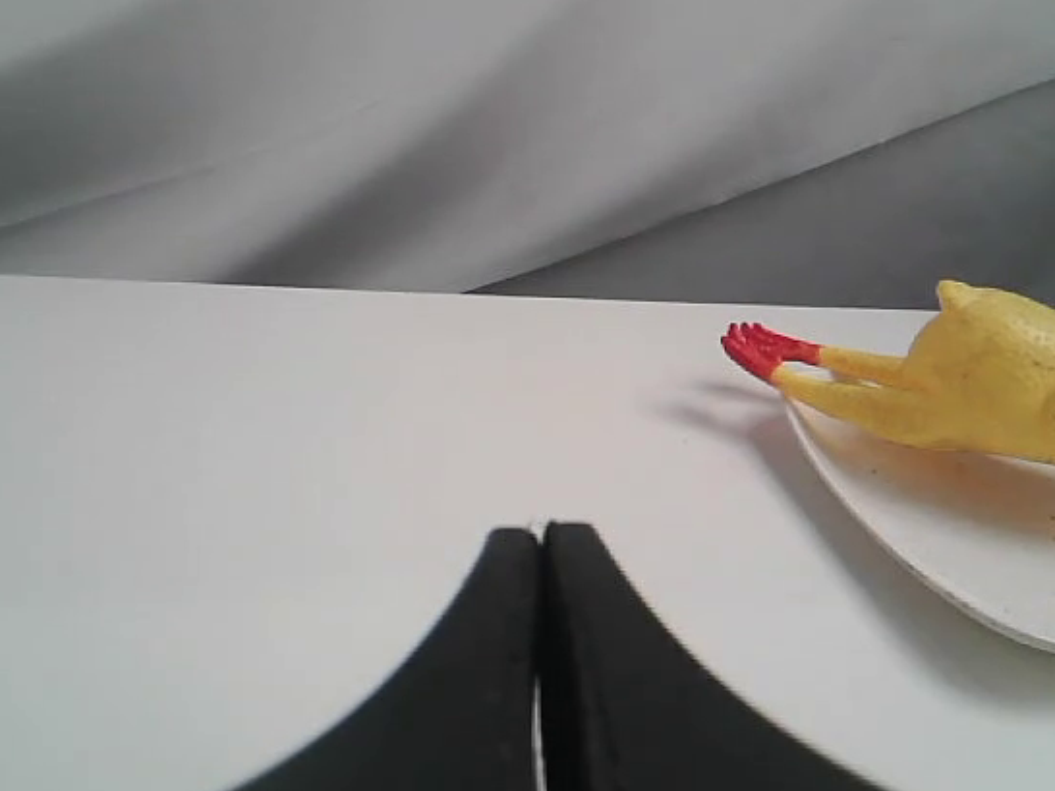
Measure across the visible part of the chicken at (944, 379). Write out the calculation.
Real span: about 8.5 cm
Edges: (931, 448), (963, 282)
Span in pixels = sqrt((963 - 931)^2 + (448 - 282)^2) = 169 px
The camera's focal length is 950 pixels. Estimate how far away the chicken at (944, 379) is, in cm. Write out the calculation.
Distance = focal length * real span / span in pixels = 950 * 8.5 / 169 = 47.8 cm
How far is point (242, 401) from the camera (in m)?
0.549
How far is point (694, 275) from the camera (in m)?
0.944
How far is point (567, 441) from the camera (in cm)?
52.7
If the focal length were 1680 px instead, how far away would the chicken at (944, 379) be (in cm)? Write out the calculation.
Distance = focal length * real span / span in pixels = 1680 * 8.5 / 169 = 84.5 cm
